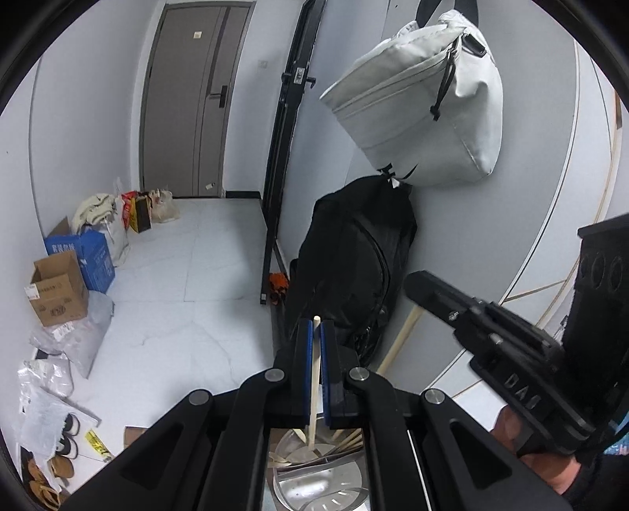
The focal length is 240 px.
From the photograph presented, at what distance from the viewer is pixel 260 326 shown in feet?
3.374

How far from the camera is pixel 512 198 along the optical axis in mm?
227

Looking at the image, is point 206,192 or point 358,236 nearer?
point 358,236

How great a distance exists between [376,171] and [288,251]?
80.6cm

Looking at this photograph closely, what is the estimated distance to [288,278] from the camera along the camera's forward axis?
4.003 ft

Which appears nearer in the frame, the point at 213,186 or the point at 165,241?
the point at 165,241

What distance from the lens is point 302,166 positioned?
103.0 centimetres

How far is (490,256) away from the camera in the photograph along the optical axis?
0.272 metres

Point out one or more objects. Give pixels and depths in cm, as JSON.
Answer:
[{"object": "white tiled floor", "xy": [188, 283], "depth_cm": 114.2}, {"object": "pale bag", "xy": [424, 102], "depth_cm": 18.3}, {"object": "black backpack", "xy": [354, 267], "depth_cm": 37.0}]

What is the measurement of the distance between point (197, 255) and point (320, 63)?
1.223 metres

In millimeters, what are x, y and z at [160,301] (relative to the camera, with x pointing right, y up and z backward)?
(-737, -159, -989)

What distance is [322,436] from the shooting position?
21.1 cm

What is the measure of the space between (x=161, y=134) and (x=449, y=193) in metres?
2.301

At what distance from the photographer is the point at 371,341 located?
454 millimetres

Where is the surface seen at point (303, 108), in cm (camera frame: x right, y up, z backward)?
(-5.2, 79.4, -101.6)

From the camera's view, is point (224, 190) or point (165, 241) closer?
point (165, 241)

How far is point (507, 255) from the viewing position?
244 mm

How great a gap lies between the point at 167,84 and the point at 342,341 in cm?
235.2
